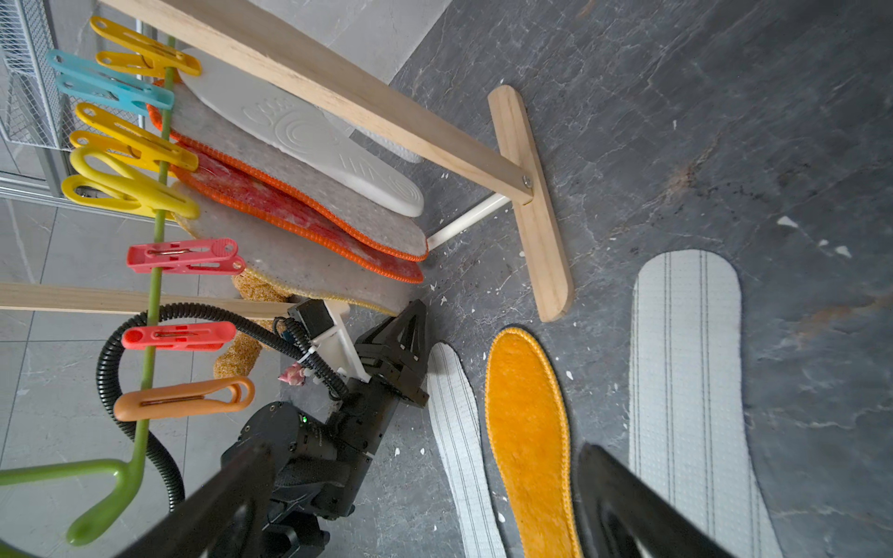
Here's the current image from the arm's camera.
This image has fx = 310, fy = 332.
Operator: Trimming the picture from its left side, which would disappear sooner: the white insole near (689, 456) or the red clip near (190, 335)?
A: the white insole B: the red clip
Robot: B: the red clip
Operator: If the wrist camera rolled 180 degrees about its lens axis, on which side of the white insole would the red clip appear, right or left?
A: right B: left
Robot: A: right
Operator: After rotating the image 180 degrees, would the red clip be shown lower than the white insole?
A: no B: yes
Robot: B: yes
